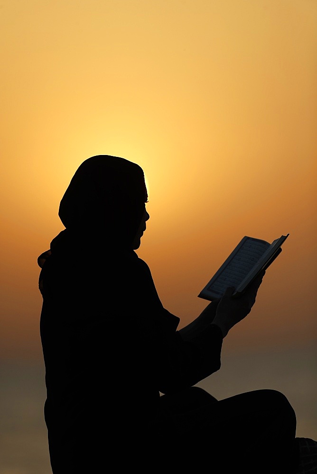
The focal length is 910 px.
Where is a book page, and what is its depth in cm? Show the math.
Position in the image: (238, 265)
Edge pixels: (212, 292), (263, 241)
Size in the image = √((263 − 212)² + (292 − 241)²) = 72 px
True size ≈ 18.0 cm
Depth = focal length × true size ÷ size in the image = 910 × 18.0 ÷ 72 = 227.5 cm
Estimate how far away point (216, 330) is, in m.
2.08
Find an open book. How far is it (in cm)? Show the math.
Position in the image: (242, 267)
Edge pixels: (200, 297), (288, 233)
Size in the image = √((288 − 200)² + (297 − 233)²) = 109 px
True size ≈ 26.9 cm
Depth = focal length × true size ÷ size in the image = 910 × 26.9 ÷ 109 = 224.6 cm
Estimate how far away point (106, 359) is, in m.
1.91
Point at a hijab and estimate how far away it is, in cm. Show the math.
Position in the image: (100, 208)
Edge pixels: (41, 267), (131, 162)
Size in the image = √((131 − 41)² + (267 − 162)²) = 138 px
True size ≈ 31.9 cm
Depth = focal length × true size ÷ size in the image = 910 × 31.9 ÷ 138 = 210.4 cm
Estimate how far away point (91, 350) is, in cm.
191.4
